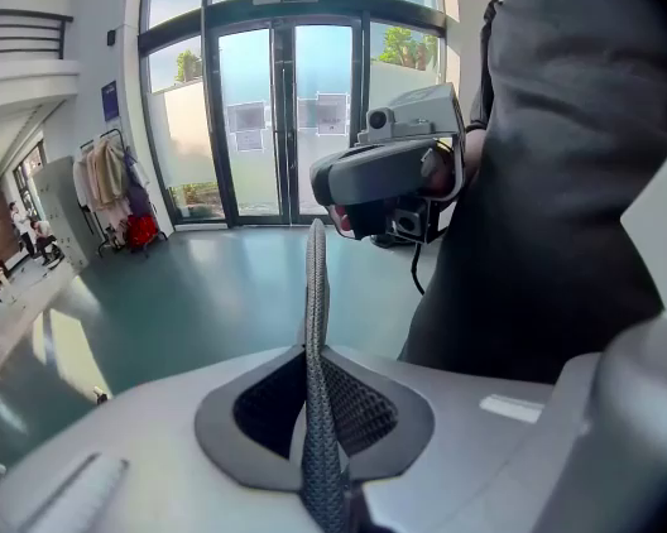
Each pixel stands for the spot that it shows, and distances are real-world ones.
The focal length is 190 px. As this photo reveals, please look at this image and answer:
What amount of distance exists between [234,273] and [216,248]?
54.8 centimetres

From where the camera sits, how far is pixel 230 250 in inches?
73.90

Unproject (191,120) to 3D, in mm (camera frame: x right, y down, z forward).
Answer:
(-1562, -1650, 1429)

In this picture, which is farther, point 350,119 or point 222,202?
point 222,202

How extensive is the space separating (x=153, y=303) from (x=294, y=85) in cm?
247.5

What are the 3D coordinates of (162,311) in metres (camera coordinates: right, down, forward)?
(-1.358, 0.391, 1.162)

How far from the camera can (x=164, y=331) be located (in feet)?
3.42

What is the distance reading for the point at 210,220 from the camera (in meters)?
2.21

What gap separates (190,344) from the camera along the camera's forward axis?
1028mm

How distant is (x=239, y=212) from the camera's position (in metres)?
2.23

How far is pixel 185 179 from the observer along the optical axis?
1.84 meters

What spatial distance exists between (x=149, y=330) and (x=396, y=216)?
1.73 metres

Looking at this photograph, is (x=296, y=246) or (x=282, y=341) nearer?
(x=282, y=341)

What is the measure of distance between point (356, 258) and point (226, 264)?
1.31 m

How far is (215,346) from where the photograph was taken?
1063mm

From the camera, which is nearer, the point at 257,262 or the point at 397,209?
the point at 397,209

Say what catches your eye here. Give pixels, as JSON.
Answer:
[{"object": "thin grey woven sheet", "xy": [312, 315]}]

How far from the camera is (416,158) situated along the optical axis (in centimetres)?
12.2
